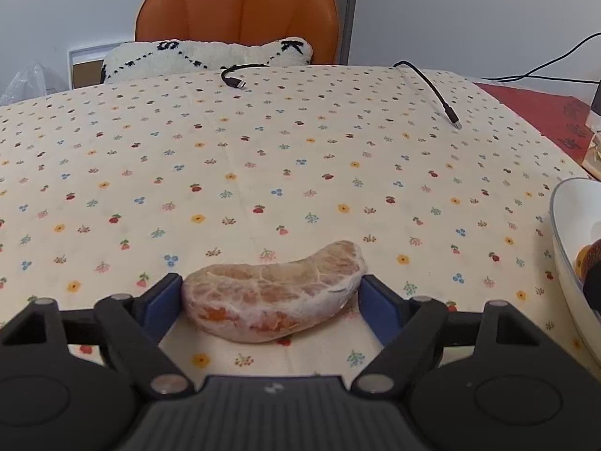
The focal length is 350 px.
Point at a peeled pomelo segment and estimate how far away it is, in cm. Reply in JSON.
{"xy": [275, 298], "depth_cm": 13.1}
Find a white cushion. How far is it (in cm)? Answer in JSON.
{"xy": [206, 55], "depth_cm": 70.2}
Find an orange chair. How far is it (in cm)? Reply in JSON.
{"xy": [239, 5], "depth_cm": 75.5}
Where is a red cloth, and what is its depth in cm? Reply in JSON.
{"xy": [537, 111], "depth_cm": 42.6}
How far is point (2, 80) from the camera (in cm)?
123.5
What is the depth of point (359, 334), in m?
0.147
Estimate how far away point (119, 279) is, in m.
0.164
